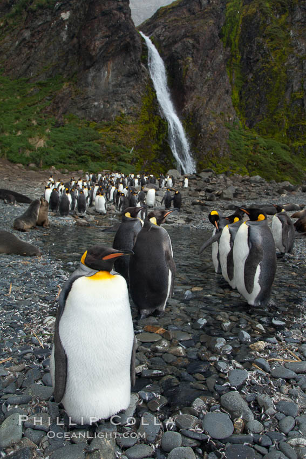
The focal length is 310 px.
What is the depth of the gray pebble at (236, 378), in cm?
258.0
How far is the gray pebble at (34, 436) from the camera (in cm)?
193.1
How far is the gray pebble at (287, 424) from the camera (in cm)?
206.1
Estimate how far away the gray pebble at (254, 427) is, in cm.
205.5
